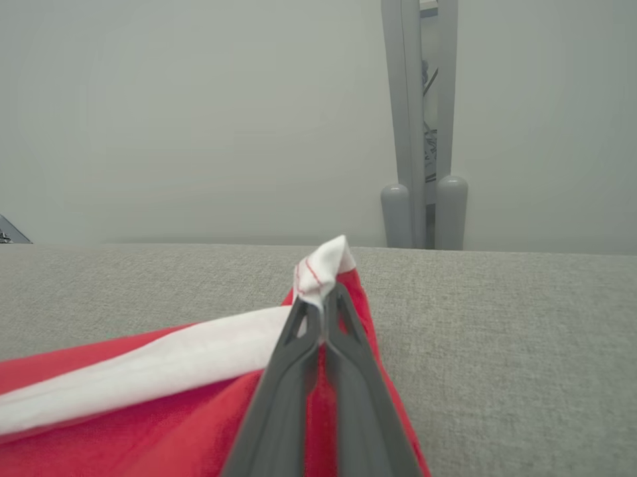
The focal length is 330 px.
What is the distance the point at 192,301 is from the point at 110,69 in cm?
39.6

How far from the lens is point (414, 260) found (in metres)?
0.183

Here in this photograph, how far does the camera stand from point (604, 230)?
1.369 ft

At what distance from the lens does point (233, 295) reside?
0.631 feet

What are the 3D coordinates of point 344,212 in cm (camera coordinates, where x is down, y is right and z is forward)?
(-3.9, 4.1, 52.0)

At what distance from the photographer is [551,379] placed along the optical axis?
0.112 m

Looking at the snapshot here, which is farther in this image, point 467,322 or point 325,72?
point 325,72

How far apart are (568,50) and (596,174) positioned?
5.89 inches

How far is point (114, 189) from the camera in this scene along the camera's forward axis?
0.575m

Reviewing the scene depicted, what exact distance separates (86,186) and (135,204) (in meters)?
0.088

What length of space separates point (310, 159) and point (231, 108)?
0.122m

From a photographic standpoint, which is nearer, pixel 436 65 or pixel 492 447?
pixel 492 447

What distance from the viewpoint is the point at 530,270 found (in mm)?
159

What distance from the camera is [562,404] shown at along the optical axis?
0.104 meters

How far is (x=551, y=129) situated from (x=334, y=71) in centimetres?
24.9

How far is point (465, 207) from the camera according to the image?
0.457m

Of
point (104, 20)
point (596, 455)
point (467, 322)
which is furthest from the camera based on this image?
point (104, 20)

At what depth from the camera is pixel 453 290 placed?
0.158 metres

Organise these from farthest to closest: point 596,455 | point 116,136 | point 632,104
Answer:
point 116,136, point 632,104, point 596,455

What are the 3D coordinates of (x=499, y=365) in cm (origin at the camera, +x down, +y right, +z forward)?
(4.8, 6.9, 12.0)

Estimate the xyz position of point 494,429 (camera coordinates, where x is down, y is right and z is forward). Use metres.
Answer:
(0.064, 0.059, 0.103)

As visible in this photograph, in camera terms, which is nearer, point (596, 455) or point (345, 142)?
point (596, 455)

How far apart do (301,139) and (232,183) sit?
145 millimetres
